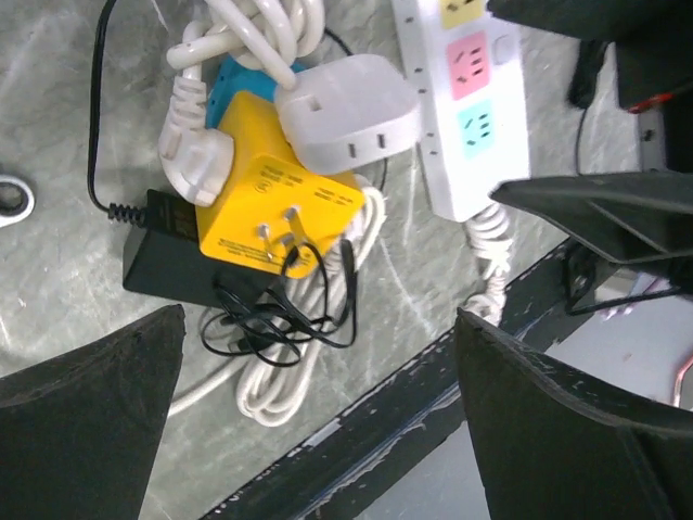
Could you check which is nearer to the camera, point (296, 210) or point (428, 71)? Answer in a sentence.
=> Point (296, 210) is nearer.
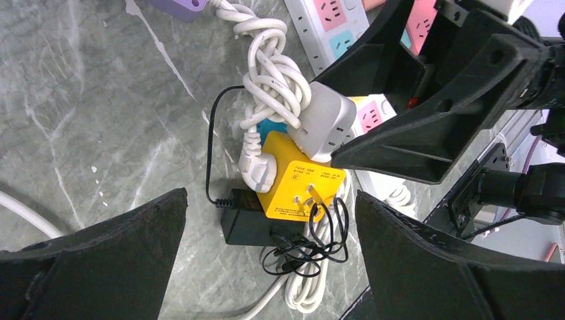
Could you check which is nearer to the camera, point (262, 294) or point (348, 71)? Answer in a sentence.
=> Point (348, 71) is nearer.
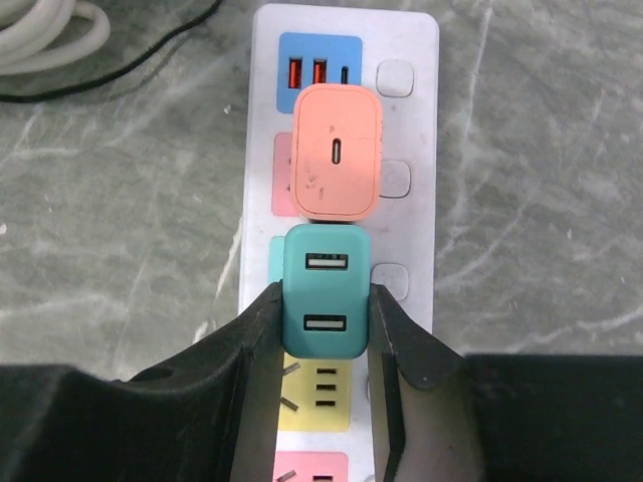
Could you check which is nearer to the camera, point (287, 421) or point (269, 420)? Answer in a sentence.
=> Point (269, 420) is nearer.
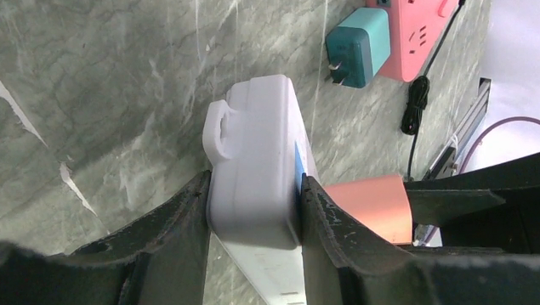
Could you check which is nearer to the camera, point (373, 91) or point (9, 148)? Answer in a sentence.
=> Point (9, 148) is nearer.
